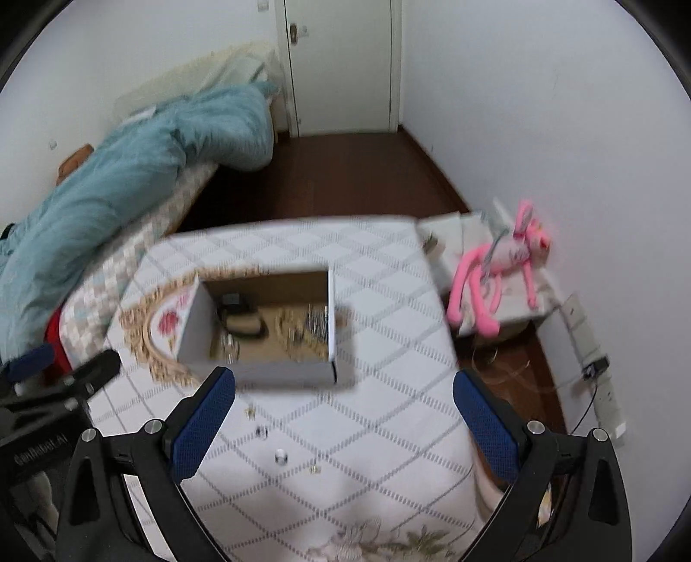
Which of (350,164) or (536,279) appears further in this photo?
(350,164)

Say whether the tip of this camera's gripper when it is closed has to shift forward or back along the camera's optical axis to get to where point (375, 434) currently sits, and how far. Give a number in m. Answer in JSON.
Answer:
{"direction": "forward", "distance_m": 0.130}

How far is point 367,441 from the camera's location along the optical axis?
0.255 m

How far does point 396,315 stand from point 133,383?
402mm

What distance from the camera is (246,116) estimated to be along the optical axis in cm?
102.6

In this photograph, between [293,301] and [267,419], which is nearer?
[267,419]

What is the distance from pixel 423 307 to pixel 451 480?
0.752 feet

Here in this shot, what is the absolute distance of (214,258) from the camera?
436 mm

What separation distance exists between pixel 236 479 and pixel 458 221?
893mm

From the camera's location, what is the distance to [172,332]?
1.126ft

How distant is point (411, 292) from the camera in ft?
1.229

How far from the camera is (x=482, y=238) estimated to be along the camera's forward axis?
787 millimetres

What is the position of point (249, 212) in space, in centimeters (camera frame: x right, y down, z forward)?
(-48.6, -41.7, 127.1)

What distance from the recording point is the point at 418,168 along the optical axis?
1.529 m

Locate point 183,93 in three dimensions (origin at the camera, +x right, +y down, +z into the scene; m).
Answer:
(-1.274, -1.594, 1.370)

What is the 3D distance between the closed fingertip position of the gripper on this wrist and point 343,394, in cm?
17.8

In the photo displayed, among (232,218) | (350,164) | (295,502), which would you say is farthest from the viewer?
(350,164)

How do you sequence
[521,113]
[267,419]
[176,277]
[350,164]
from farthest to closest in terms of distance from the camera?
[350,164] > [521,113] > [176,277] > [267,419]

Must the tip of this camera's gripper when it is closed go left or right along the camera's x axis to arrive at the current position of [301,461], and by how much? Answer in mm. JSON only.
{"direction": "left", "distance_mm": 46}

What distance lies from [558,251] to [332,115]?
2001mm

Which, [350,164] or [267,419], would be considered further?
[350,164]

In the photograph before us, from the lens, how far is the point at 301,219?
3.983 feet

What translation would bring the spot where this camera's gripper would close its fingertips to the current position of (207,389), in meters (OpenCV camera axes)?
(-0.050, -0.002, -0.046)

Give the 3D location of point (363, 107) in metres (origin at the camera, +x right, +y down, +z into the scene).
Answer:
(0.167, -1.529, 1.805)

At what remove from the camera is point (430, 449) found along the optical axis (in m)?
0.243

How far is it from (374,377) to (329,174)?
1434mm

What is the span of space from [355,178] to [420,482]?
58.88 inches
